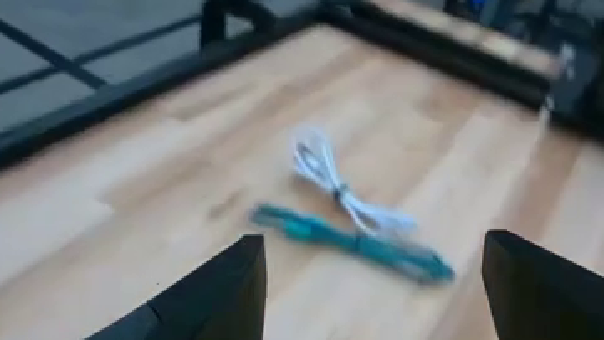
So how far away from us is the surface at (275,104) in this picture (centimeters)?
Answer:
about 54.4 cm
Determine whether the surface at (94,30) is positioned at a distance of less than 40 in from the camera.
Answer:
no
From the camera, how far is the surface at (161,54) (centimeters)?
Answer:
about 230.1 cm
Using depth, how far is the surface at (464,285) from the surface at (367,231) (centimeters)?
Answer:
about 8.0 cm
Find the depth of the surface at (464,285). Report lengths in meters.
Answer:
about 0.388 m
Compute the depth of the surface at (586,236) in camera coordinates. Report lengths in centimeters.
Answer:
about 45.1 cm
